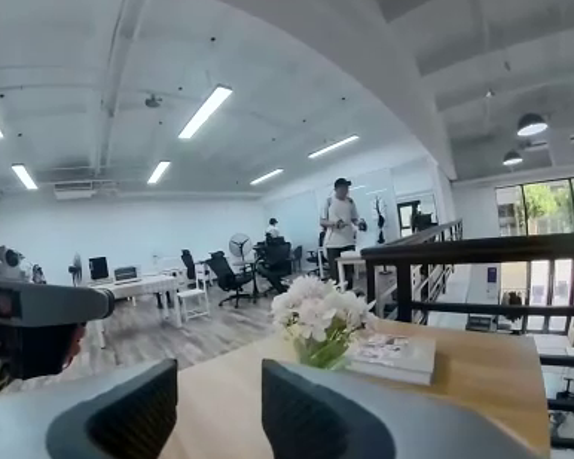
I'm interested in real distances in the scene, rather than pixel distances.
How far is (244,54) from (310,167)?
3827mm

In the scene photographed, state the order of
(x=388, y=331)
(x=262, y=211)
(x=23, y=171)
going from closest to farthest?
(x=388, y=331)
(x=23, y=171)
(x=262, y=211)

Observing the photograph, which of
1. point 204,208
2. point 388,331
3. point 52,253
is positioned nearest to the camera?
point 388,331

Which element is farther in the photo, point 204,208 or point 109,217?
point 204,208

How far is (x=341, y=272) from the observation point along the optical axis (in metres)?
2.82

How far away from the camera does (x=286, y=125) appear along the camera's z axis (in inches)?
195.26

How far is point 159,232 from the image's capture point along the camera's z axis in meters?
4.93

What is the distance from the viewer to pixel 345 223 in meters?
3.33

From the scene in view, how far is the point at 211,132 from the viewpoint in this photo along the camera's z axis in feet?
14.55

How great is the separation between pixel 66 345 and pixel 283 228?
648.6 centimetres

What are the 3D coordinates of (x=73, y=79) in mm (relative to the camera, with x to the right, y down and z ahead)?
(-2338, -1939, 1663)

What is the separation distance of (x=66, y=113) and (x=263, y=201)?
17.515 feet

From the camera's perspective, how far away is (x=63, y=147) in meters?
2.69

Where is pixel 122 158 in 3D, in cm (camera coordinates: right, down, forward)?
(-350.0, -171.2, 403.1)

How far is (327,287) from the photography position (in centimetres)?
31.2

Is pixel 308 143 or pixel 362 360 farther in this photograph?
pixel 308 143

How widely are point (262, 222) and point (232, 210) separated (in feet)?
3.33

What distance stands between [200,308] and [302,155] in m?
5.11

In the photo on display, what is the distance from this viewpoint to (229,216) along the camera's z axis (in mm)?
6161

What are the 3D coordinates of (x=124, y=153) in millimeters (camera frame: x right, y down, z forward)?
(-3362, -1760, 3918)

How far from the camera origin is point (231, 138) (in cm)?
494.8

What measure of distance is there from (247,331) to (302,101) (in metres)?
4.17

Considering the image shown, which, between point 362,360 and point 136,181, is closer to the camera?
point 362,360
